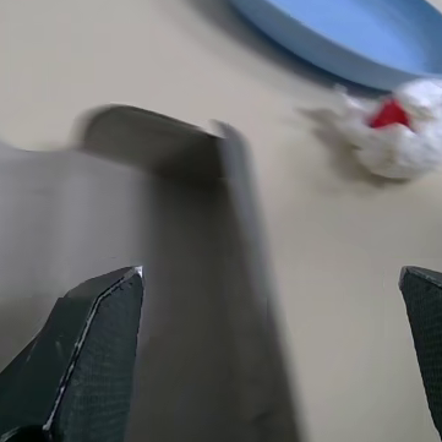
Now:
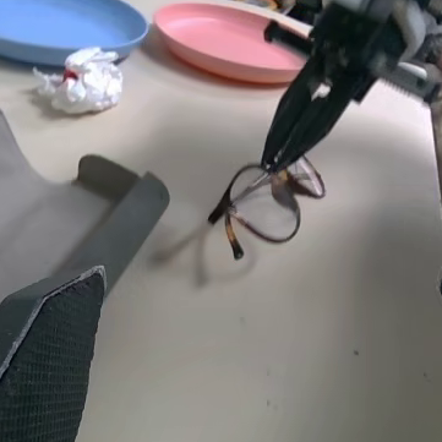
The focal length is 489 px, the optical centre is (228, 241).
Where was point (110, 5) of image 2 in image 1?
[414, 7]
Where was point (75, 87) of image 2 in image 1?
[413, 144]
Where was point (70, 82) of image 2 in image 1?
[404, 132]
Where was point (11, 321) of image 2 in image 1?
on the gripper
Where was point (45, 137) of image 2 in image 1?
[346, 214]
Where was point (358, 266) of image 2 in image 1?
out of view
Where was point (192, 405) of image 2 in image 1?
out of view
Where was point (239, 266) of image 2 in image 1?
out of view
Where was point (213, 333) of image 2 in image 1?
out of view
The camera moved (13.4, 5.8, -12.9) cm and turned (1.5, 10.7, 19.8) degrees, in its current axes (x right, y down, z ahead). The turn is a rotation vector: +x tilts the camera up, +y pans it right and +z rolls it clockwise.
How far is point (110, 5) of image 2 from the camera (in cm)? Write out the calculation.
In image 1: (414, 7)
Lens distortion: small
Corrected for the turn = (414, 7) rotated by (-1.5, -10.7, -19.8) degrees = (233, -1)
Shift in x = 233 - 110 = 123 px
Pixels from centre = 233 - 228 = 5 px
Depth = (focal length * move right - pixels from centre * move ahead) / shift = (489 * 13.4 - 5 * (-12.9)) / 123 = (6552.6 - (-64.5)) / 123 = 6617.1 / 123 = 53.8 cm
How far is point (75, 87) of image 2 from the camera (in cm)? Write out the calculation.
In image 1: (413, 144)
Lens distortion: small
Corrected for the turn = (413, 144) rotated by (-1.5, -10.7, -19.8) degrees = (277, 122)
Shift in x = 277 - 75 = 202 px
Pixels from centre = 277 - 228 = 49 px
Depth = (focal length * move right - pixels from centre * move ahead) / shift = (489 * 13.4 - 49 * (-12.9)) / 202 = (6552.6 - (-632.1)) / 202 = 7184.7 / 202 = 35.6 cm
